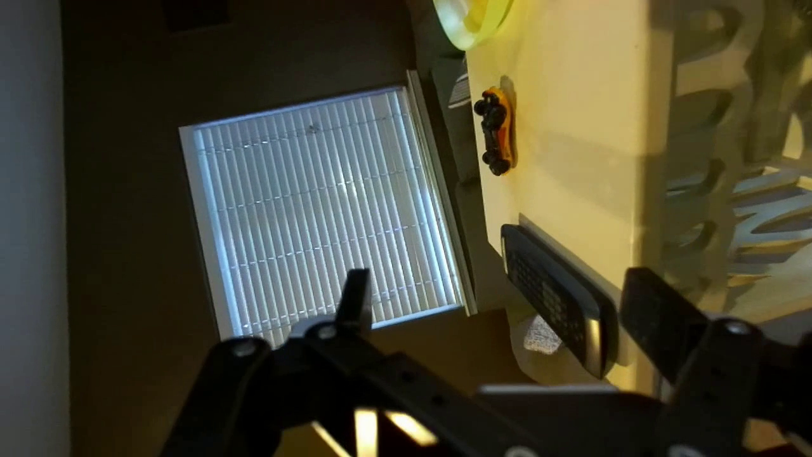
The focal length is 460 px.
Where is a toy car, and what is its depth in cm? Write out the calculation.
Position in the image: (491, 106)
Endpoints: (488, 89), (503, 173)
Apparent size = sqrt((503 - 488)^2 + (173 - 89)^2) = 85 px
Actual size ≈ 6.8 cm
Distance = focal length * actual size / apparent size = 460 * 6.8 / 85 = 36.8 cm
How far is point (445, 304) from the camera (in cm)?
226.8
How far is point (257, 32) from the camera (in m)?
2.289
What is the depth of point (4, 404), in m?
1.646
